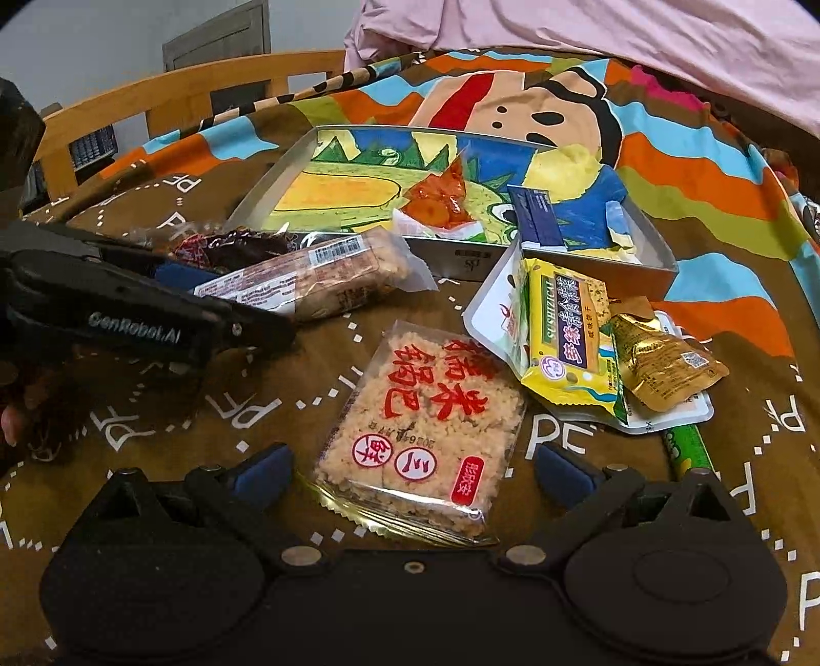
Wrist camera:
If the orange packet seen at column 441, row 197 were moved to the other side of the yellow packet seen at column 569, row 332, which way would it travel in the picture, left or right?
Right
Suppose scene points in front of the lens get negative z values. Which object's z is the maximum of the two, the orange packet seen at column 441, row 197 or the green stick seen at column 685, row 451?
The green stick
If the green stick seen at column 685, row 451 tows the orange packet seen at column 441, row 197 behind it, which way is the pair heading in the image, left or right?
Right
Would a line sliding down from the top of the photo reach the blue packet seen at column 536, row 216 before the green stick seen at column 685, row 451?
Yes
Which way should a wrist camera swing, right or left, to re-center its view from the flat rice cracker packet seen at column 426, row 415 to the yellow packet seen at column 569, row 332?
Right
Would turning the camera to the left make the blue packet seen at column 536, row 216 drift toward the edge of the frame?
Yes
